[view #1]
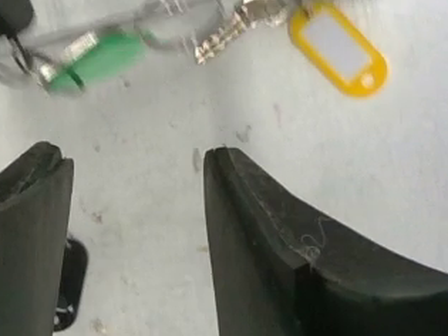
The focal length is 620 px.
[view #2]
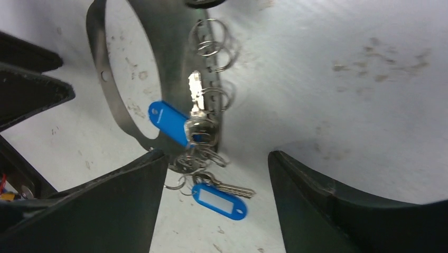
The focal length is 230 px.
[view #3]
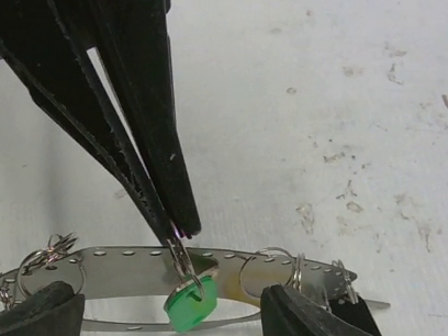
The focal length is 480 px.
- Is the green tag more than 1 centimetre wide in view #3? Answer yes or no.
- Yes.
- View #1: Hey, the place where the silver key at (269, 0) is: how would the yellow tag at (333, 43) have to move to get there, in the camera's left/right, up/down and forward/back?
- Left by 2.7 centimetres, up by 1.8 centimetres, forward by 0.1 centimetres.
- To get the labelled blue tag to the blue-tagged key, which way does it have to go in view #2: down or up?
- Down.
